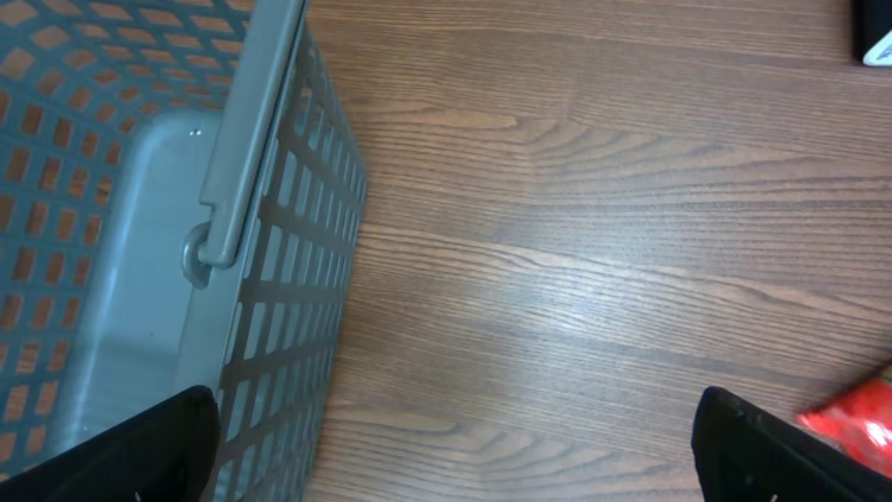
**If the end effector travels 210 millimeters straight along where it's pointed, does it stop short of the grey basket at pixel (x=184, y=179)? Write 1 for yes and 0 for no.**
1

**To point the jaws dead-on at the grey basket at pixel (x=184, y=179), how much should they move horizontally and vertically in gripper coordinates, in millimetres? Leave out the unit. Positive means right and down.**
[-260, 58]

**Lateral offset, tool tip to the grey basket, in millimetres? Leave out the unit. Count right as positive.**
-260

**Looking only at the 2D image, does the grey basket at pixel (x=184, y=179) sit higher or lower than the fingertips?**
higher

